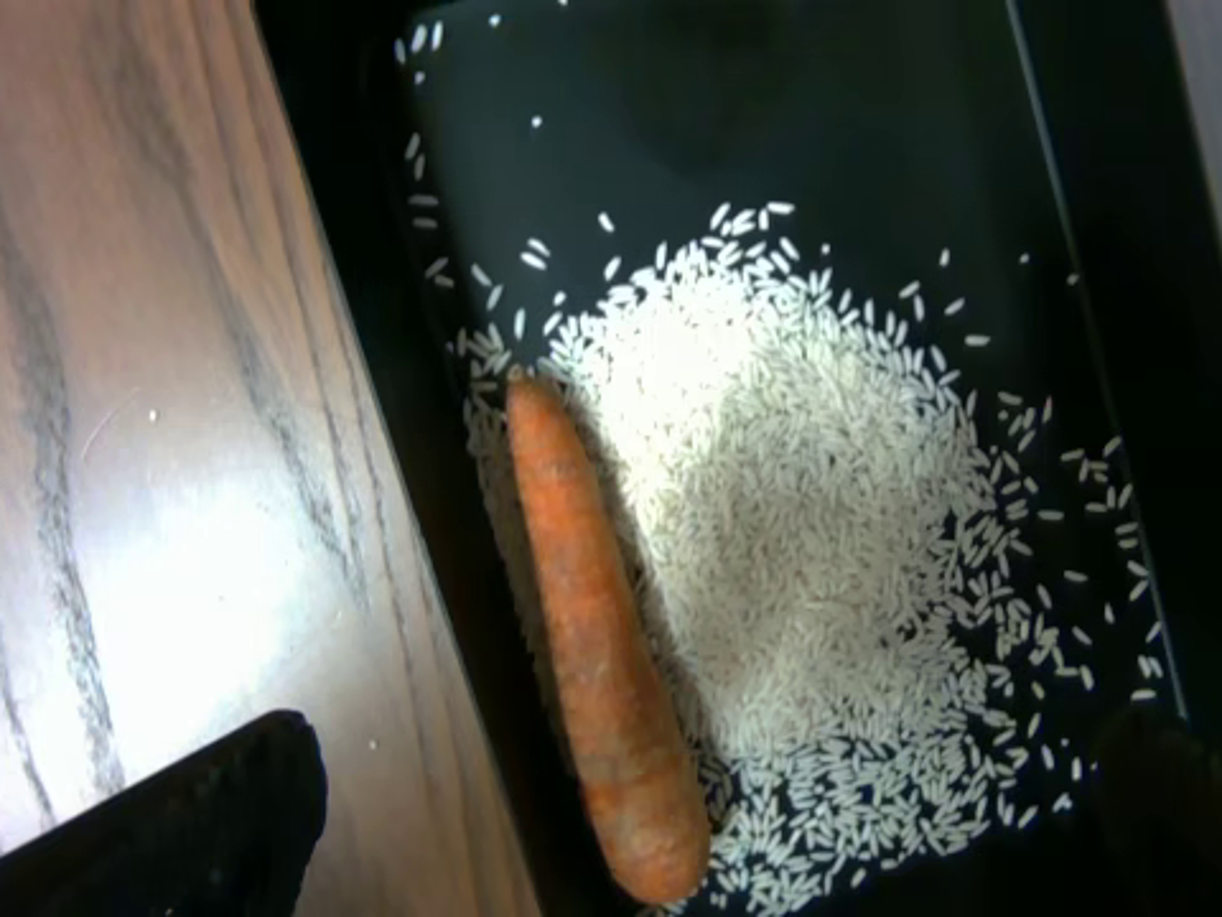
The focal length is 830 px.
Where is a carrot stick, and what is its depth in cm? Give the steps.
Location: (642, 798)
Edges: (551, 654), (638, 625)
Span in pixels = sqrt((638 - 551)^2 + (654 - 625)^2) = 92 px
True span ≈ 2.1 cm
Depth = focal length * true span / span in pixels = 830 * 2.1 / 92 = 18.9 cm
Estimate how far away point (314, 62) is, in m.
0.17
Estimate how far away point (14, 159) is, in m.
0.19
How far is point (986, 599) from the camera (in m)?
0.22
